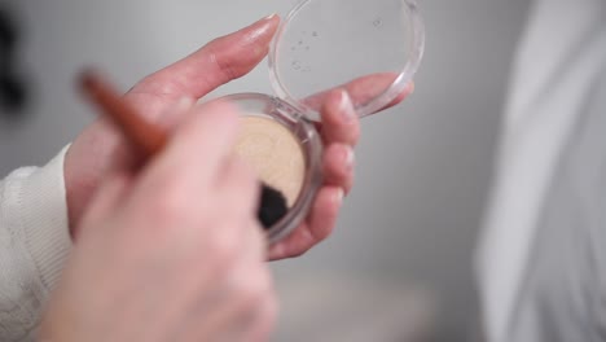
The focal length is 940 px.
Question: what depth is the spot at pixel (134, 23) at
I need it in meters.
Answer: Roughly 0.677 meters from the viewpoint.

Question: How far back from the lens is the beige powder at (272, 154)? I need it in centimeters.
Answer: It's roughly 46.9 centimeters from the lens.

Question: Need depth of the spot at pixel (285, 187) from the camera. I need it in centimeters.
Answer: Estimated at 45.6 centimeters.

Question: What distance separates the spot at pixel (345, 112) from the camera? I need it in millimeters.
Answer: About 456 millimeters.

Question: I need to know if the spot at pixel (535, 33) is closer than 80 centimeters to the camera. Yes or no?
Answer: yes

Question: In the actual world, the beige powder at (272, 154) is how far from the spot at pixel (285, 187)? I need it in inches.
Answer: That's roughly 0.8 inches.

